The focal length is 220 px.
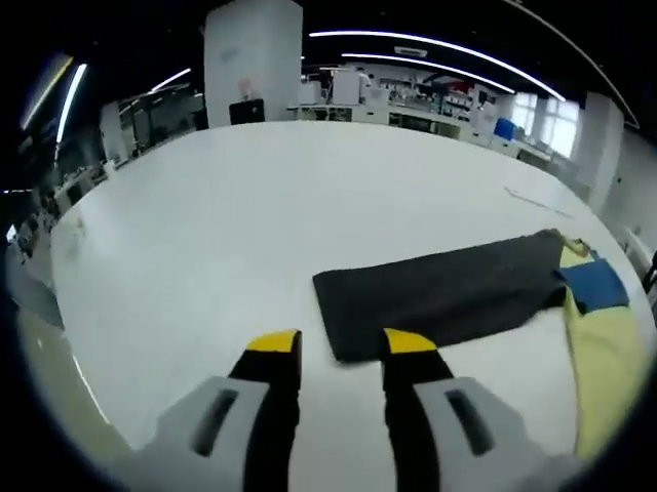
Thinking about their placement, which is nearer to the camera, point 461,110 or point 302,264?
point 302,264

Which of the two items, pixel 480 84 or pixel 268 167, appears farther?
pixel 480 84

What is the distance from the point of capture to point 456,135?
1.941 meters

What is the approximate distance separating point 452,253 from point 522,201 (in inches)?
14.57

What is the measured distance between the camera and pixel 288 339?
0.098 m

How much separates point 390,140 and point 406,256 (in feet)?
1.941

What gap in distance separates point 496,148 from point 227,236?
2.634m

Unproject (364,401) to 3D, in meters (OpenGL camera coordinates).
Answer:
(0.018, -0.106, -0.117)

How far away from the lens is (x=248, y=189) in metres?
0.360

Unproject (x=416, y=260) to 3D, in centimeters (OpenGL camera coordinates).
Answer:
(8.4, -1.8, -22.5)

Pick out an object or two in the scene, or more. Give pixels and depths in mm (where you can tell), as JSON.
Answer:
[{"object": "folded blue sleeve", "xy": [591, 285]}, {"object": "white table", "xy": [236, 205], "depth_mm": 314}]

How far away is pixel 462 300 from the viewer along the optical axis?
0.585ft

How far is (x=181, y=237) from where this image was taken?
24.8cm

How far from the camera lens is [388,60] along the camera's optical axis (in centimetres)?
423.2

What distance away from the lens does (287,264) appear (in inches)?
8.53

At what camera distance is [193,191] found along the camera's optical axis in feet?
1.206

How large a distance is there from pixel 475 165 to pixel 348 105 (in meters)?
1.907

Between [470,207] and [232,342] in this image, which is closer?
[232,342]
